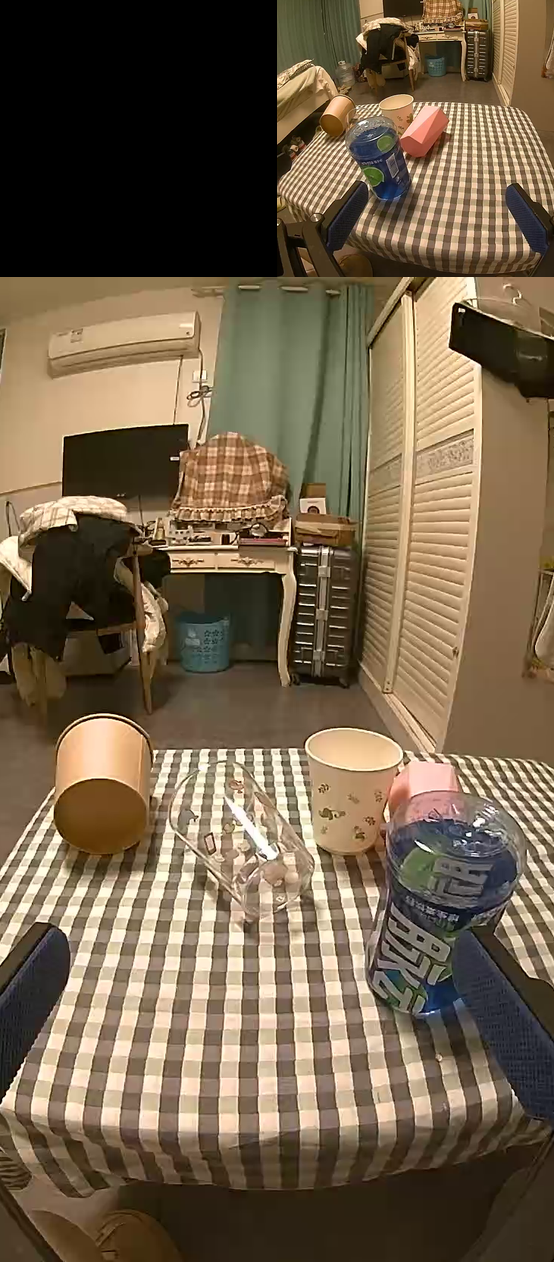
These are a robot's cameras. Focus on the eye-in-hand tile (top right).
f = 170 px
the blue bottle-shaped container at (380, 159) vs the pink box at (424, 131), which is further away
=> pink box
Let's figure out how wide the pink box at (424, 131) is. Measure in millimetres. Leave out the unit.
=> 57
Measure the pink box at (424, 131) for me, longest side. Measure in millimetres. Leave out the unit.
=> 109
